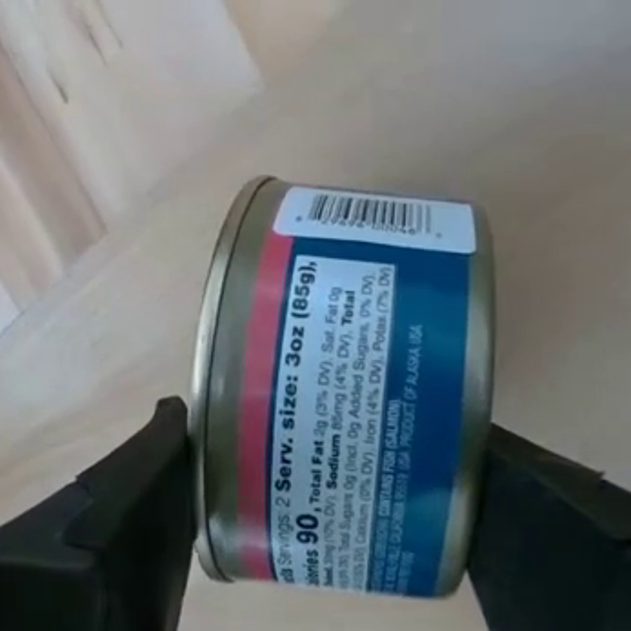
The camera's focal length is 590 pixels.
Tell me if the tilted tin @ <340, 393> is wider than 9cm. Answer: no
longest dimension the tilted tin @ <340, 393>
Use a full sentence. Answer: In real life, the tilted tin @ <340, 393> is about 6.6cm long.
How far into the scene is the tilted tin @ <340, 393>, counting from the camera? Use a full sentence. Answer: The z-distance from the camera to the tilted tin @ <340, 393> is 8.3cm.
